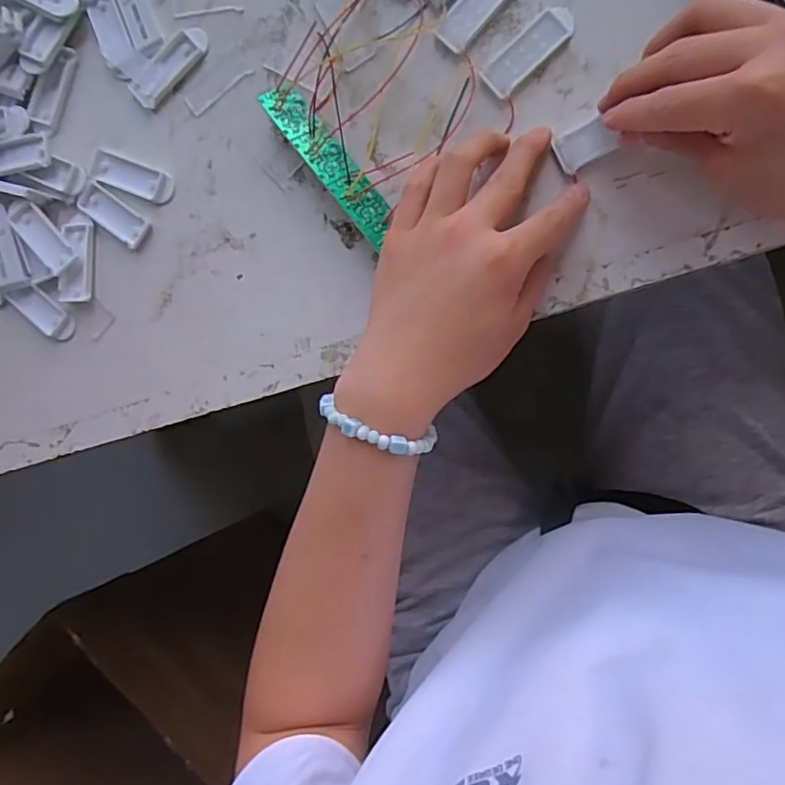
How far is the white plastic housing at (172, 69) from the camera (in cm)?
38.1
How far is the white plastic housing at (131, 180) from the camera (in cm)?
38.6
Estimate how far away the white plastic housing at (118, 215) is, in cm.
38.8
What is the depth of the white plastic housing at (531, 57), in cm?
33.9
